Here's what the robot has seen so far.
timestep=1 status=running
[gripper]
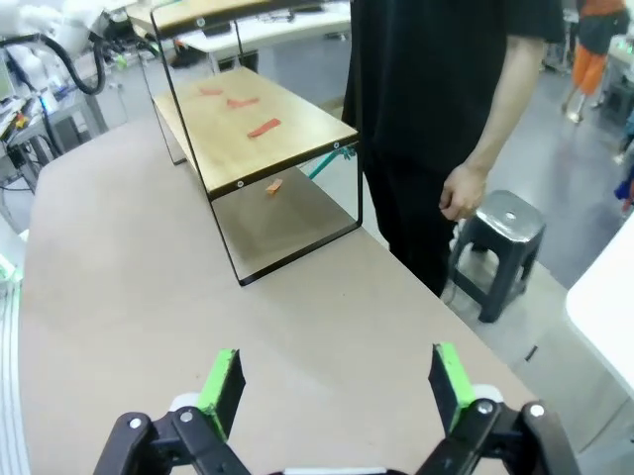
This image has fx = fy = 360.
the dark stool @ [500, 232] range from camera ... 43 inches.
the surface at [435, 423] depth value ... 13 inches.
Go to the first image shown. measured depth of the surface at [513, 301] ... 50 inches.
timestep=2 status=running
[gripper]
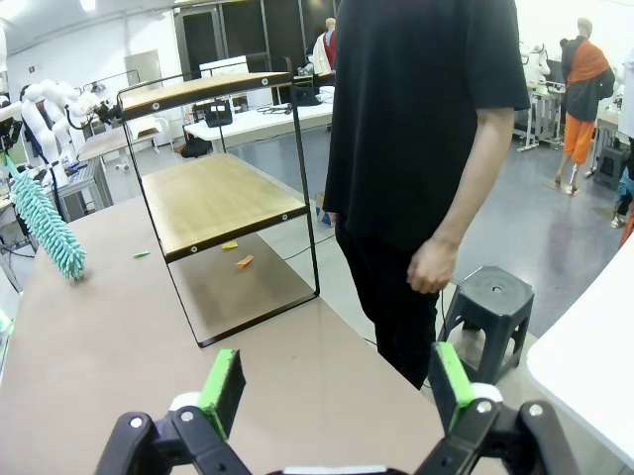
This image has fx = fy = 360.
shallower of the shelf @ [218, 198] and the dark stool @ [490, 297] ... The shelf.
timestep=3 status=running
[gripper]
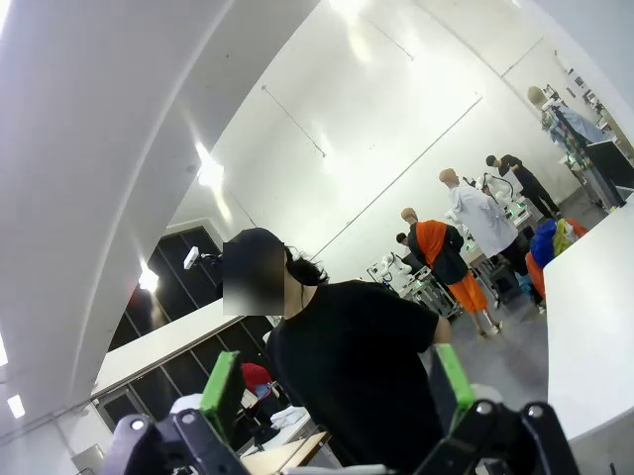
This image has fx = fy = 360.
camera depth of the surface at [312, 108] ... 230 inches.
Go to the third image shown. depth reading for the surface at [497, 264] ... 152 inches.
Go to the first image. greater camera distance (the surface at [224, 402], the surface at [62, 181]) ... The surface at [62, 181].
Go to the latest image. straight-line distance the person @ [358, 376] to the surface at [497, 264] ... 142 inches.
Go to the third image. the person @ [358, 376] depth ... 34 inches.
